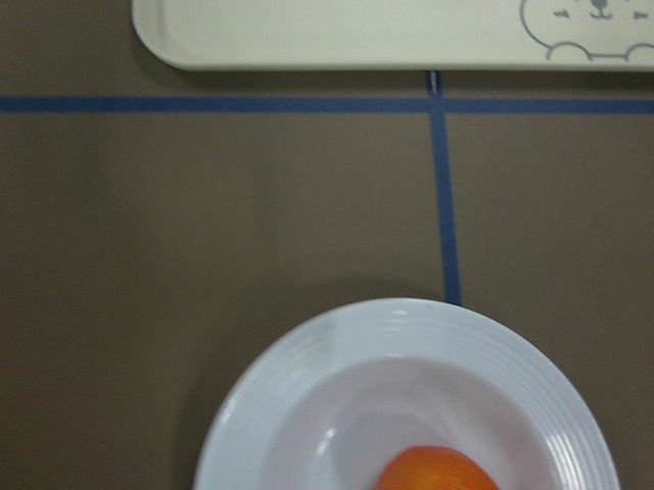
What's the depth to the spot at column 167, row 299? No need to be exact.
0.28 m
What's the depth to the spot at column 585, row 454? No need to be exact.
0.25 m
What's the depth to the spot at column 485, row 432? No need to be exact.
0.26 m
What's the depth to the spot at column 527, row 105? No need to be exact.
0.31 m
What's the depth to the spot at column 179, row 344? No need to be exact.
0.27 m
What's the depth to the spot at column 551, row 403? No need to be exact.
0.25 m
